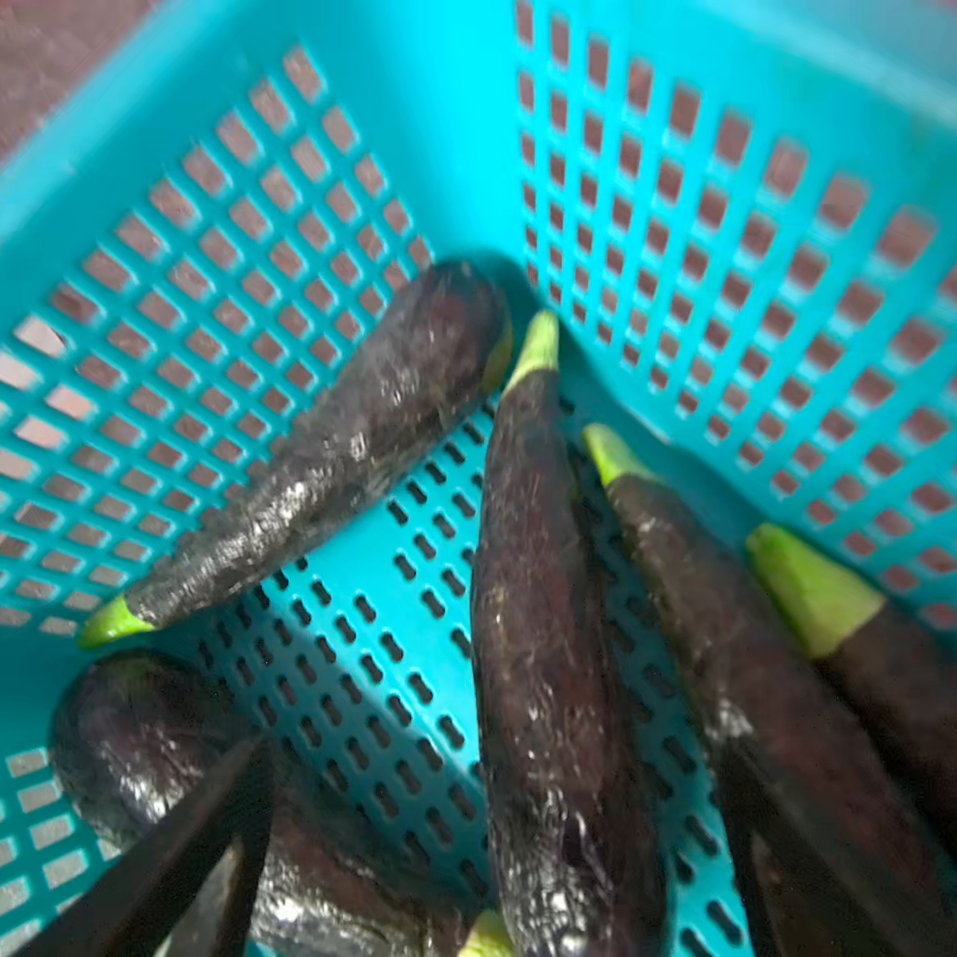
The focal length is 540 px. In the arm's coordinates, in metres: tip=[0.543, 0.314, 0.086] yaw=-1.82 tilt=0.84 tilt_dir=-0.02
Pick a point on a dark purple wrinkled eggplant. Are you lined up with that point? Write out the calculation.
Dark purple wrinkled eggplant: at (760, 699)
Where the gripper would land, going straight down: (515, 761)
Error right in the picture ~ 0.051 m
Error up in the picture ~ 0.011 m
Picture right, in the arm's axes = (cos(yaw), sin(yaw)) = (cos(-1.82), sin(-1.82)) = (-0.247, -0.969)
Picture up, in the arm's axes = (-sin(yaw), cos(yaw)) = (0.969, -0.247)
Move = error right * picture right + error up * picture up = 0.051 * (-0.247, -0.969) + 0.011 * (0.969, -0.247) = (-0.002, -0.052) m
New position = tip + move = (0.543, 0.314) + (-0.002, -0.052) = (0.541, 0.262) m
Distance to move = sqrt((-0.002)**2 + (-0.052)**2) = 0.052 m
Lined up (within 0.02 m)? 0.052 >= 0.02, so no
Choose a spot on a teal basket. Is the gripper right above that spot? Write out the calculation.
Teal basket: at (893, 250)
Where the gripper would land, going straight down: (515, 761)
Error right in the picture ~ 0.070 m
Error up in the picture ~ 0.075 m
Picture right, in the arm's axes = (cos(yaw), sin(yaw)) = (cos(-1.82), sin(-1.82)) = (-0.247, -0.969)
Picture up, in the arm's axes = (-sin(yaw), cos(yaw)) = (0.969, -0.247)
Move = error right * picture right + error up * picture up = 0.070 * (-0.247, -0.969) + 0.075 * (0.969, -0.247) = (0.055, -0.086) m
New position = tip + move = (0.543, 0.314) + (0.055, -0.086) = (0.598, 0.228) m
Distance to move = sqrt(0.055**2 + (-0.086)**2) = 0.102 m
Lined up (within 0.02 m)? 0.102 >= 0.02, so no
